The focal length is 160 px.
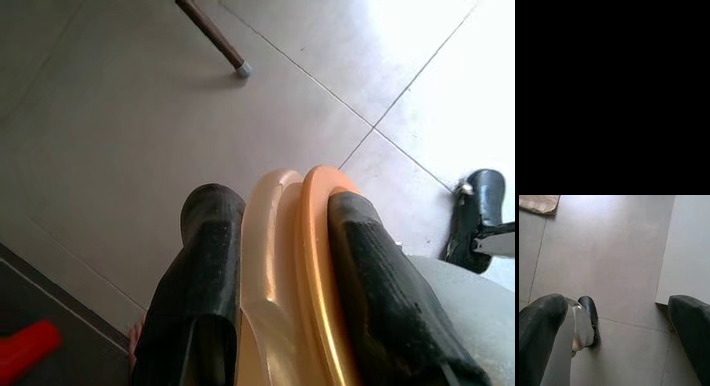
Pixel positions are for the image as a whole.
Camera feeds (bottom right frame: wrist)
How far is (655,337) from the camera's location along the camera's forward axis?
676 millimetres

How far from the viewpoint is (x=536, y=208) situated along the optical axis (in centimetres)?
66.2

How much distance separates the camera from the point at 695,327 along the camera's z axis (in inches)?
2.99

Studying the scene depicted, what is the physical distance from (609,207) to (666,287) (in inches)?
16.46

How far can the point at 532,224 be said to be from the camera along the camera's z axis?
666mm

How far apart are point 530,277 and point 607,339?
16.36 inches

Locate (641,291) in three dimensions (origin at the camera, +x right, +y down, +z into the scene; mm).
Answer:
(109, 3, 675)

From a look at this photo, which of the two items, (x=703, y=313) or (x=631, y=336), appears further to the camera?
(x=631, y=336)

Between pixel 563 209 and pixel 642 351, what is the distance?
68.2 centimetres

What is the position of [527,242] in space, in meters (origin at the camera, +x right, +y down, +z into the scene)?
(-0.370, -0.206, 0.664)

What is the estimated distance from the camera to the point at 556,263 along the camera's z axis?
66.6 centimetres

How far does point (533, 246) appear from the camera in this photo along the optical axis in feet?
2.181

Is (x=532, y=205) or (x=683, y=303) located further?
(x=532, y=205)

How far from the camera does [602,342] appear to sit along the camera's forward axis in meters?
0.664

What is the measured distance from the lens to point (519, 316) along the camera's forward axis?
67 mm

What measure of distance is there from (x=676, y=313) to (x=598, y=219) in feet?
2.194

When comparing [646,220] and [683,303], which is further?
[646,220]
